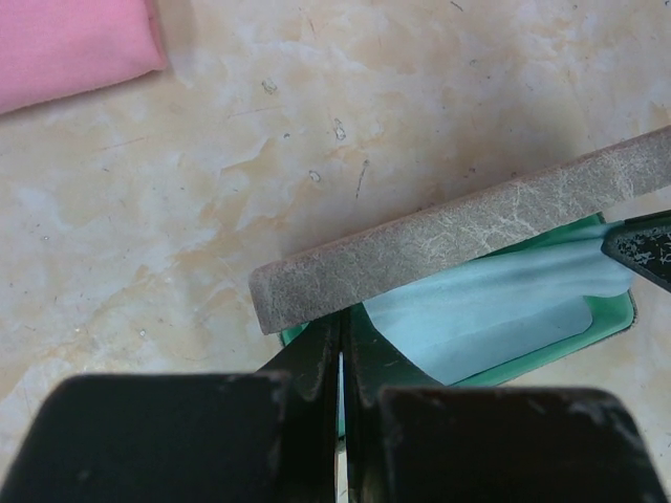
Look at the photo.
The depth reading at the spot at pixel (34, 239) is 172 mm.
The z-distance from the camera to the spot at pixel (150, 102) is 182 mm.
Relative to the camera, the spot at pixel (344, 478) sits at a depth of 90 mm.
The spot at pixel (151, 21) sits 161 mm from the camera.
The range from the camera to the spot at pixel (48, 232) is 173 mm.
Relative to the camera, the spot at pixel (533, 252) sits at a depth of 160 mm.
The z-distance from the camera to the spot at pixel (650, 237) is 149 mm.
